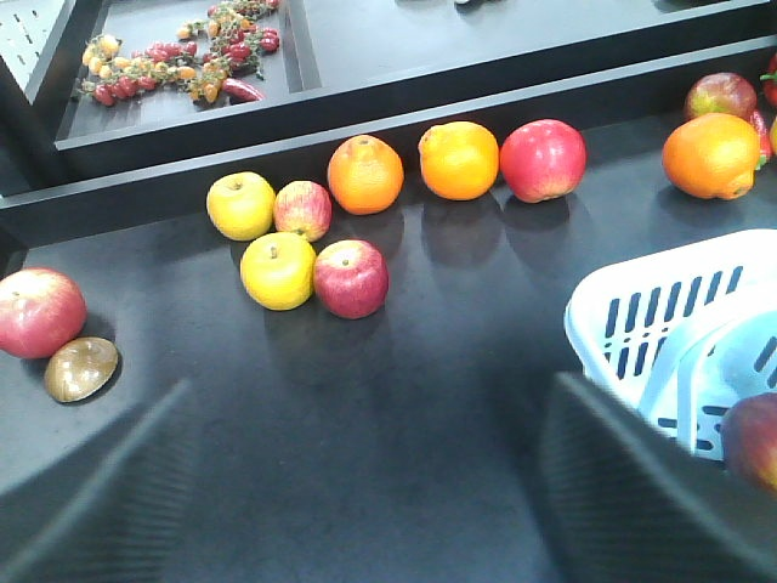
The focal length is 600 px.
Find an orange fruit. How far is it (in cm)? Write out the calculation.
Position in the image: (710, 158)
Edge pixels: (711, 113), (711, 197)
Size in the image = 197 - 113 = 84 px
Physical size ≈ 8.9 cm
Distance from the camera = focal length * physical size / size in the image = 600 * 8.9 / 84 = 63.6 cm
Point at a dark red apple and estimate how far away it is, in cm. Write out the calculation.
Position in the image: (543, 157)
Edge pixels: (500, 169), (585, 149)
Size in the image = sqrt((585 - 500)^2 + (169 - 149)^2) = 87 px
Physical size ≈ 9.3 cm
Distance from the camera = focal length * physical size / size in the image = 600 * 9.3 / 87 = 64.1 cm
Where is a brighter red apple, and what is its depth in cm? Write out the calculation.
Position in the image: (41, 303)
Edge pixels: (43, 267), (43, 357)
Size in the image = 357 - 267 = 90 px
Physical size ≈ 9.1 cm
Distance from the camera = focal length * physical size / size in the image = 600 * 9.1 / 90 = 60.7 cm
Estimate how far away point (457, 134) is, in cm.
68.1
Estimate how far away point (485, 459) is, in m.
0.504
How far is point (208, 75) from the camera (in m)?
0.979
